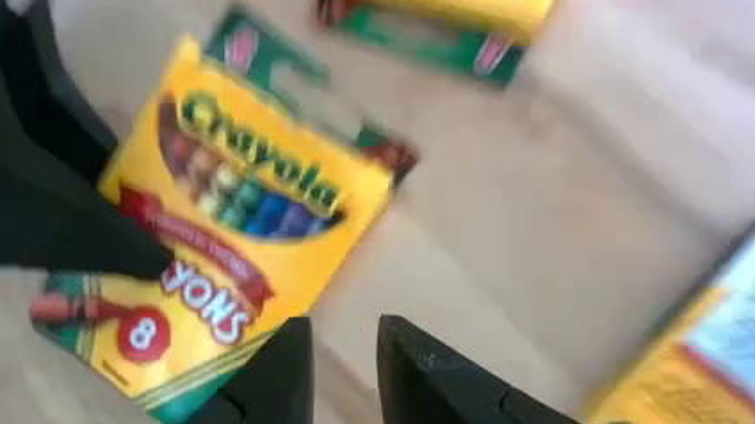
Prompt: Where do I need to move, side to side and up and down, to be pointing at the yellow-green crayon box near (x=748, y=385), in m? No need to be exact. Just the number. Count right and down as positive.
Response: [0.10, 0.02]

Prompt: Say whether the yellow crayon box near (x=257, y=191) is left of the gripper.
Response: yes

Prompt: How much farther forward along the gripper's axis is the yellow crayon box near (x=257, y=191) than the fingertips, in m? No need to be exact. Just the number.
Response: 0.08

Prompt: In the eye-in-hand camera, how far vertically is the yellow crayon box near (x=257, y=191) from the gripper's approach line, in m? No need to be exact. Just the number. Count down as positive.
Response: -0.01

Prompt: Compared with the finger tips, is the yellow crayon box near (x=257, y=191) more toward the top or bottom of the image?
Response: top

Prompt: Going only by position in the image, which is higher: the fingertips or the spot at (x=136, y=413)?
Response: the fingertips

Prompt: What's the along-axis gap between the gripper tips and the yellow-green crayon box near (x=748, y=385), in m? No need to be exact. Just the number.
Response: 0.02

